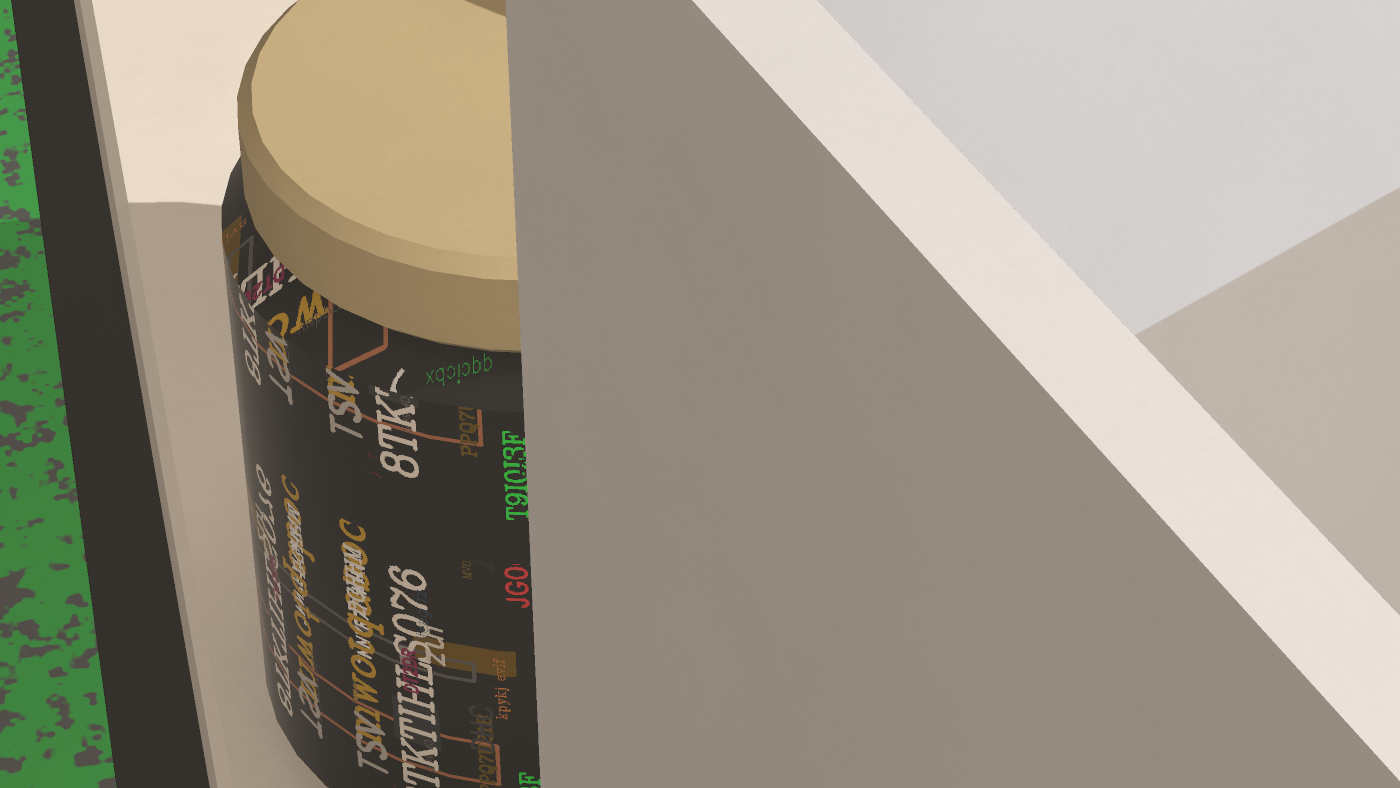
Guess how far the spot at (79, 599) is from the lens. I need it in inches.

61.5 inches

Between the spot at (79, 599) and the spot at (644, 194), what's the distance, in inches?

47.5 inches

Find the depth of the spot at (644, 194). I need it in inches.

14.9 inches

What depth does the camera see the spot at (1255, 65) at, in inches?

17.1 inches

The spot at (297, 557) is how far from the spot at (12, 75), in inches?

50.9 inches

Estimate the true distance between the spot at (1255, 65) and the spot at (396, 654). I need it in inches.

6.7 inches

